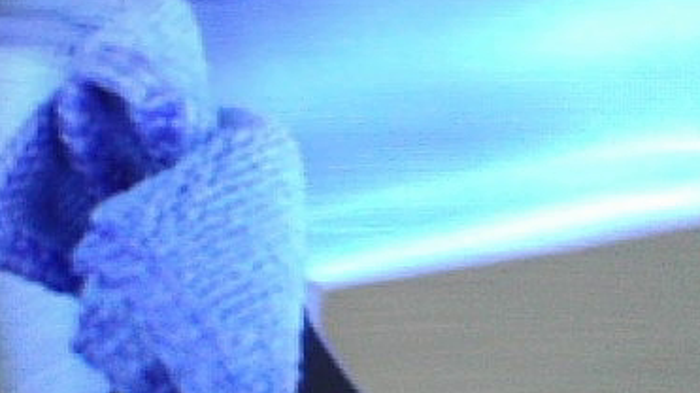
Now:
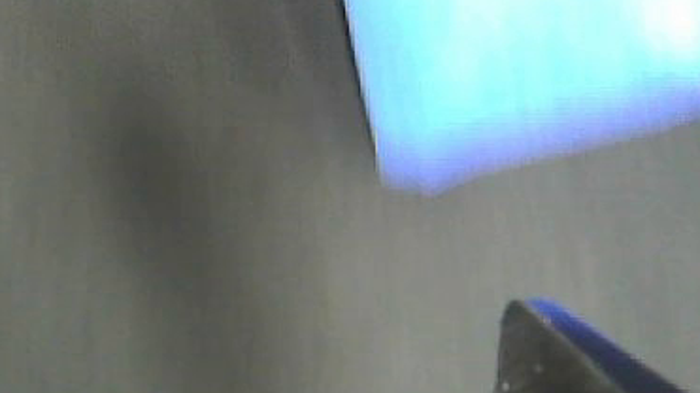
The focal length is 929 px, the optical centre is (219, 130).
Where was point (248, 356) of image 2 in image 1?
out of view
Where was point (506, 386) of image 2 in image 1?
on the gripper
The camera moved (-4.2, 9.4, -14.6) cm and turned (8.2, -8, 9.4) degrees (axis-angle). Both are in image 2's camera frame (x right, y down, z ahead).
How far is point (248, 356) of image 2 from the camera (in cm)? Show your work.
Same point in image 1: out of view, so can't triangulate
Estimated depth: about 37.7 cm
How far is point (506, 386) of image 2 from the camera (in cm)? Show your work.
Same point in image 1: it moves with the camera, so can't triangulate
Estimated depth: about 11.7 cm
